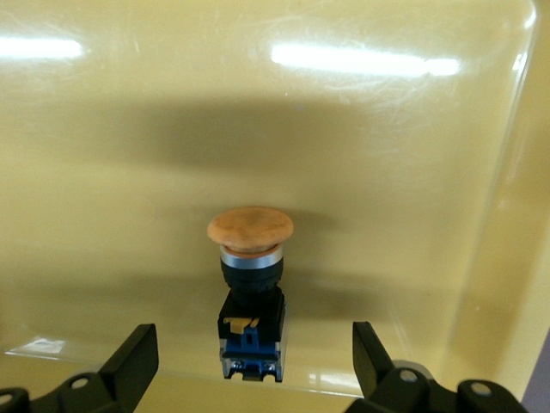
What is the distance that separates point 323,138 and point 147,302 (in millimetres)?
135

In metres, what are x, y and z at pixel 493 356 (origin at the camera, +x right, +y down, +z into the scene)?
(0.102, 0.070, 0.155)

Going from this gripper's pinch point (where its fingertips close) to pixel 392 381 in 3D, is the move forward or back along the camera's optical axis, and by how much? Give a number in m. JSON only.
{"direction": "back", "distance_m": 0.062}

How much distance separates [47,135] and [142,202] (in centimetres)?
5.6

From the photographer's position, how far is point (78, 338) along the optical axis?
0.675 ft

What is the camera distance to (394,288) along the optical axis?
17.4 cm

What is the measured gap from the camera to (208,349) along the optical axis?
0.20 m

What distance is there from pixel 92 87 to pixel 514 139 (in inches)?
7.55

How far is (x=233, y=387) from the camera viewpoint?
203mm

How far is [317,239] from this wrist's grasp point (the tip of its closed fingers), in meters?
0.05

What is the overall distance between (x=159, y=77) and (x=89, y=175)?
0.06 metres

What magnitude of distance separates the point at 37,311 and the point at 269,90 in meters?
0.19

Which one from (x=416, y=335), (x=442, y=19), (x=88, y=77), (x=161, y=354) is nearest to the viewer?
(x=442, y=19)

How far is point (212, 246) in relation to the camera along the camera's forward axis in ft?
0.58

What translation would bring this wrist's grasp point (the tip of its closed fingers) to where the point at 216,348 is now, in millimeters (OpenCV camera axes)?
(-25, 24, 34)

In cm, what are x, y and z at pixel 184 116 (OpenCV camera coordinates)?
(-4.3, -4.3, 15.6)

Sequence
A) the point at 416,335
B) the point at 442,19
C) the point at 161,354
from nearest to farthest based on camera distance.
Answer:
the point at 442,19, the point at 416,335, the point at 161,354

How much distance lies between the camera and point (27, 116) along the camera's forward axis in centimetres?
16.3

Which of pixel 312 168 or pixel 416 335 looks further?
pixel 416 335

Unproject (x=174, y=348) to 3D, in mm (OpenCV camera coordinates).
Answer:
(-63, 86, 201)

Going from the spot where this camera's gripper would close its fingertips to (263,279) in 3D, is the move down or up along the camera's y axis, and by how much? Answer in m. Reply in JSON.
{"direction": "up", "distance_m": 0.028}

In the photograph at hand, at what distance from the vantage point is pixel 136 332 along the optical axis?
5.45 inches

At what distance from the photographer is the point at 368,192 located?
0.522ft

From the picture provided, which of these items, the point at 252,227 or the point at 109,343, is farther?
the point at 109,343

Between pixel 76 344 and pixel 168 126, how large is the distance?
0.15 m

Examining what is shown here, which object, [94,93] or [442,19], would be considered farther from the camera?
[94,93]

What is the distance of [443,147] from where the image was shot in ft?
0.49
